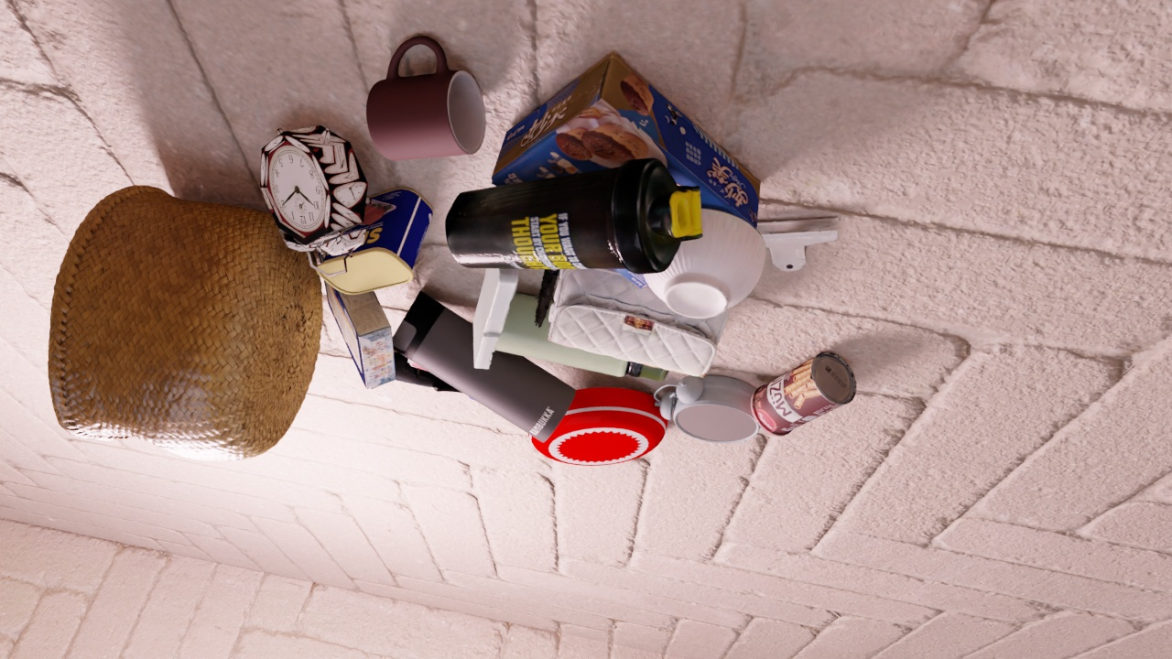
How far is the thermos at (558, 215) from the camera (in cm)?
72.7
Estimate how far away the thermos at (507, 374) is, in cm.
108.8
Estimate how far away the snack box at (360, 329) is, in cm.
103.4
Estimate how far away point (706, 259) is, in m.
0.745
